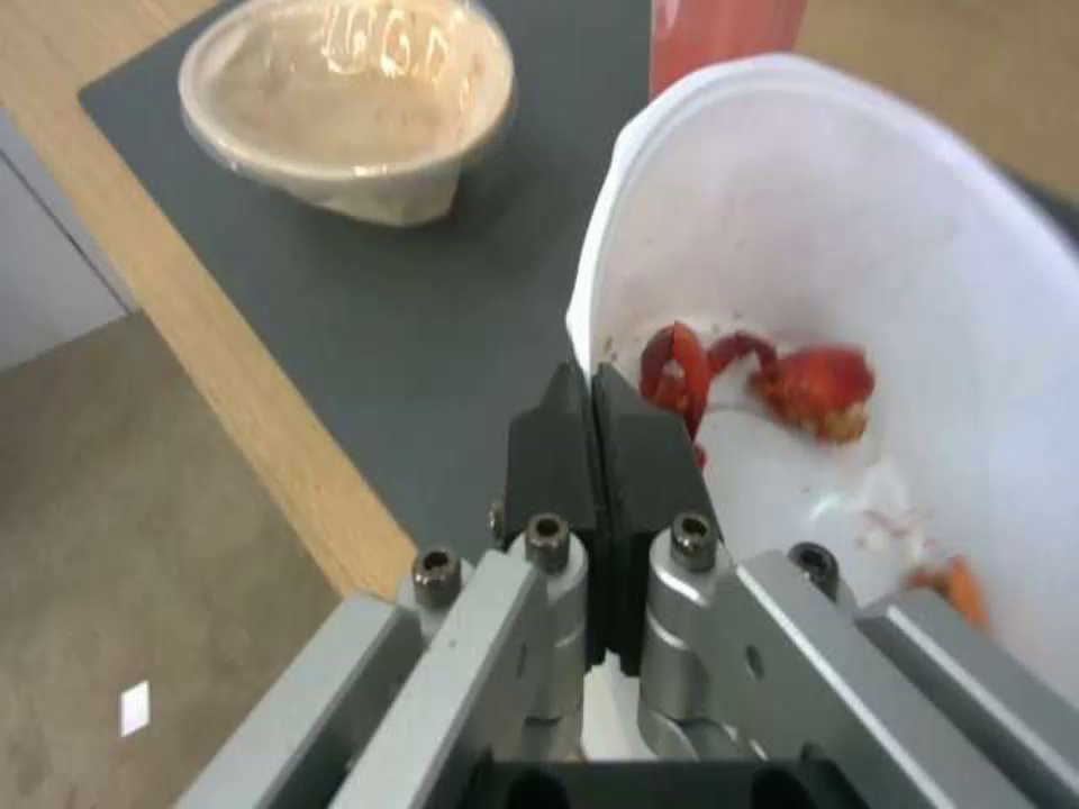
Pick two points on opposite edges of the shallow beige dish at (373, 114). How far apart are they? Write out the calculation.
True size ≈ 19.3 cm
Edge pixels: (182, 114), (510, 114)
Size in the image = 510 − 182 = 328 px
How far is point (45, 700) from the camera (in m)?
1.018
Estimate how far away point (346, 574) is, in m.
0.269
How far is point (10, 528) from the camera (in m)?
1.168
